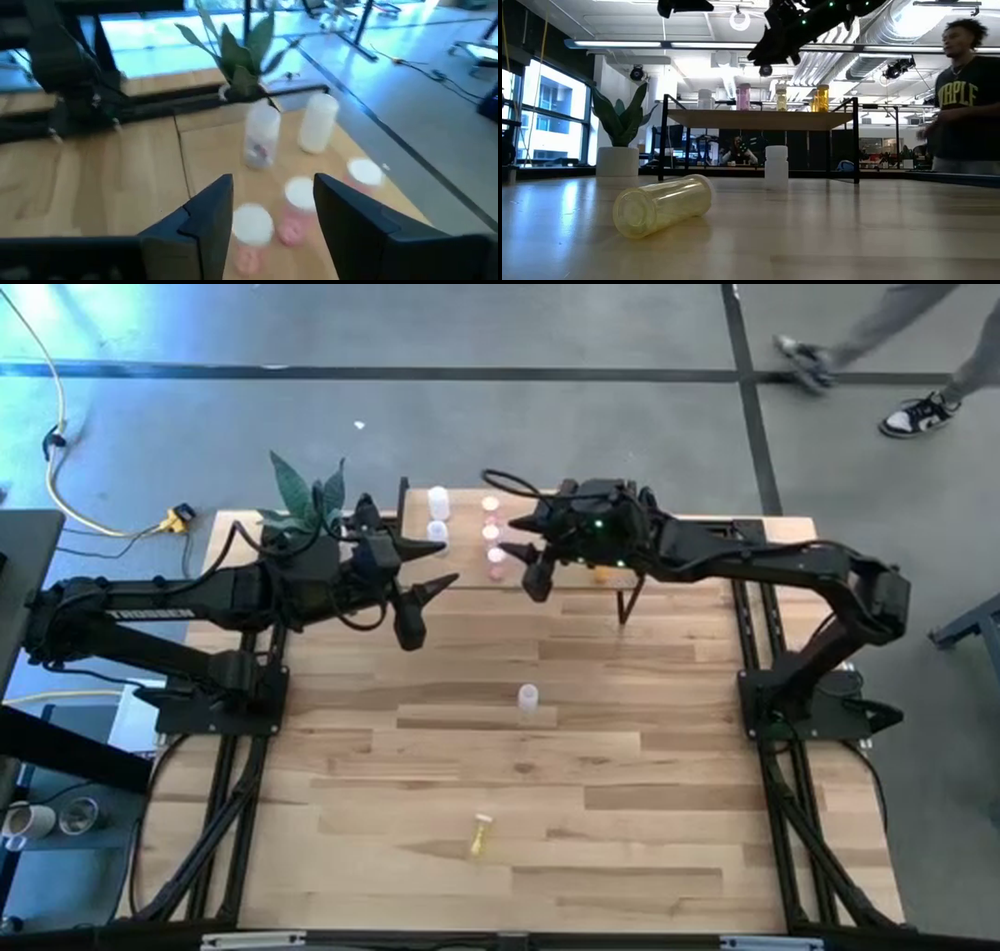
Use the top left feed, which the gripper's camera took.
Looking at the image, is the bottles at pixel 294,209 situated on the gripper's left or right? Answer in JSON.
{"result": "right"}
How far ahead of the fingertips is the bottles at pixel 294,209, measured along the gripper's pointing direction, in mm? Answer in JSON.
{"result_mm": 48}
